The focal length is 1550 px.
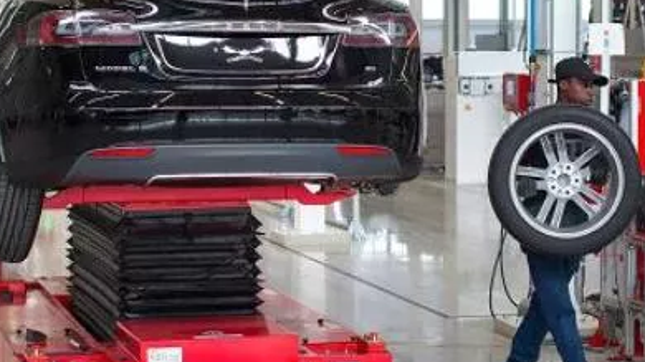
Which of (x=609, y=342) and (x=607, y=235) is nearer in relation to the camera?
(x=607, y=235)

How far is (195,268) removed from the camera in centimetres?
618

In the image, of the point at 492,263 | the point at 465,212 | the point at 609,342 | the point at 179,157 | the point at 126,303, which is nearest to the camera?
the point at 179,157

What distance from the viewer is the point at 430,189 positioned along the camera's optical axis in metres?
16.7

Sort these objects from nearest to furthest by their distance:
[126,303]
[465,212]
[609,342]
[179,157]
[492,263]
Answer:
[179,157]
[126,303]
[609,342]
[492,263]
[465,212]

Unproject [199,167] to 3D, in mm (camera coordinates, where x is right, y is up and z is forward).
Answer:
(-403, 43, 5073)

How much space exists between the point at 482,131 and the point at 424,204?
97.4 inches

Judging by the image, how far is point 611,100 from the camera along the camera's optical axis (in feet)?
26.1

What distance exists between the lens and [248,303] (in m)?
6.32

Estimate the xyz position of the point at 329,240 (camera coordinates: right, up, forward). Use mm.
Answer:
(56, -449, 11703)

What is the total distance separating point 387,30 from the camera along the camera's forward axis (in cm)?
536

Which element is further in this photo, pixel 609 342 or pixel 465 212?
pixel 465 212

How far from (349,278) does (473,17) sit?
34.2m

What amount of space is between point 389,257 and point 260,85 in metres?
6.03

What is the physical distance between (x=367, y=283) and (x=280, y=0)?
474cm

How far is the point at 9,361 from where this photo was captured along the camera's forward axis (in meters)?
6.13

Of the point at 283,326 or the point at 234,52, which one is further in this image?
the point at 283,326

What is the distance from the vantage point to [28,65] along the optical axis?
5163mm

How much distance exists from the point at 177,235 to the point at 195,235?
72 mm

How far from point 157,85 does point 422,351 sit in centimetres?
291

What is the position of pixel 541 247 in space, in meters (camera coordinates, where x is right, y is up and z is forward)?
(0.84, -0.25, 5.93)

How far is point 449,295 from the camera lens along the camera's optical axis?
935 cm

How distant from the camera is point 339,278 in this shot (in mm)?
10070
